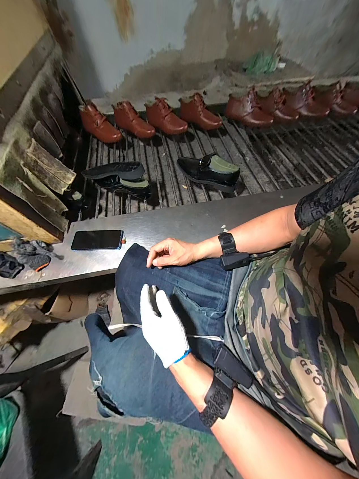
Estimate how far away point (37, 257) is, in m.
0.439
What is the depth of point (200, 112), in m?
0.840
